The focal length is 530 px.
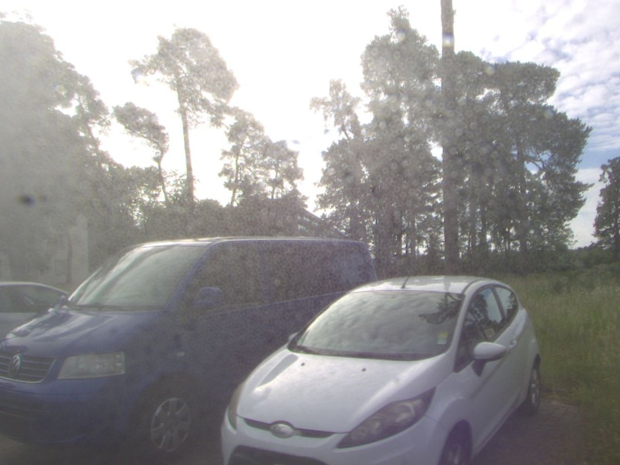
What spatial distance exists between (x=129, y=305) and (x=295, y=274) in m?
1.96

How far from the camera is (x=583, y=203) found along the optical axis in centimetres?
4247

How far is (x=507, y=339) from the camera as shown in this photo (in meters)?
4.42

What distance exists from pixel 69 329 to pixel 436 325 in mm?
3615

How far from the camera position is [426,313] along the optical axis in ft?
19.2

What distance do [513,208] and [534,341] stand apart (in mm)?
50702

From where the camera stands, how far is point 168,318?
15.0ft

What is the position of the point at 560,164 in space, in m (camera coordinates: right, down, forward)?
(20.97, -5.49, 43.45)

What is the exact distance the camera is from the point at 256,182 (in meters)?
66.4

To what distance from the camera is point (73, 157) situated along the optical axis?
3016 centimetres

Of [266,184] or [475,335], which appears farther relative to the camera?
[266,184]

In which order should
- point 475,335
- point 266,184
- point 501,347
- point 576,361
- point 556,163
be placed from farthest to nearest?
point 266,184 → point 556,163 → point 576,361 → point 475,335 → point 501,347

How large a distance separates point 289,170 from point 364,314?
58.0 metres

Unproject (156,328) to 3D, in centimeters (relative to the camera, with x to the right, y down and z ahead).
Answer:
(-126, 77, 447)

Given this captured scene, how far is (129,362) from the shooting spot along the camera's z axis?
4.24 meters

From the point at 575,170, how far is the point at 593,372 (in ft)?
142

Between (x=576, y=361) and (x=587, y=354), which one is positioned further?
(x=587, y=354)

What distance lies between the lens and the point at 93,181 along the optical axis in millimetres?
66446

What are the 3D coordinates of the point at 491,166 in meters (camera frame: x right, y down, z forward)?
(15.37, -5.30, 44.28)

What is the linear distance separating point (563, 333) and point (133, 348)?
759 cm

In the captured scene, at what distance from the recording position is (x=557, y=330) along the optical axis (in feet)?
31.3

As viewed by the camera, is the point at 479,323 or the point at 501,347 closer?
the point at 501,347

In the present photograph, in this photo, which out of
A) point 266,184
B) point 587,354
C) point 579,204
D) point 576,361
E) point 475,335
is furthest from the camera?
point 266,184
